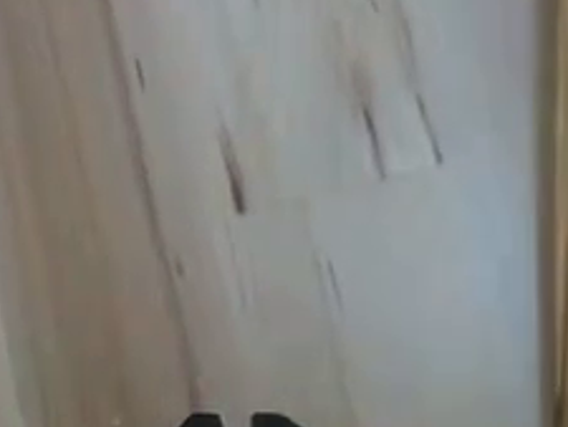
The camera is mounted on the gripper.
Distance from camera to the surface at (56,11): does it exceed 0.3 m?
no
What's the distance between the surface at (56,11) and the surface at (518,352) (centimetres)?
11.2 cm
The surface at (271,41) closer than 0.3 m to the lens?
yes
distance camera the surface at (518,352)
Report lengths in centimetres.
15.2 cm
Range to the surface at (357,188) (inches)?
6.3 in
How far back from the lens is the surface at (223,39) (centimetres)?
16.6 cm
